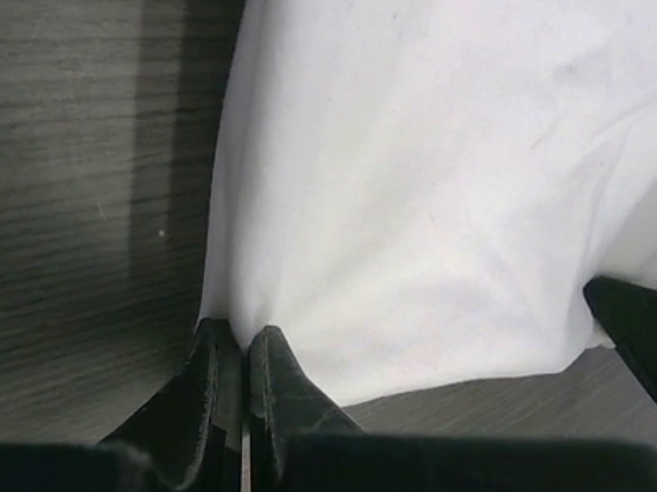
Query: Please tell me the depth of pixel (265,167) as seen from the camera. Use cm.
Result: ~13.2 centimetres
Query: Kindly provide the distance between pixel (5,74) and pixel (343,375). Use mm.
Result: ~113 millimetres
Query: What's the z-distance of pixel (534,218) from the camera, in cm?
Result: ~22.1 centimetres
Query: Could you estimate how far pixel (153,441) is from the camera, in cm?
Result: ~7.6 centimetres
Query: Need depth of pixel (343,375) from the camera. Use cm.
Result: ~17.6 centimetres
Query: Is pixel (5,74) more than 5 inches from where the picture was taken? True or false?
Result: False
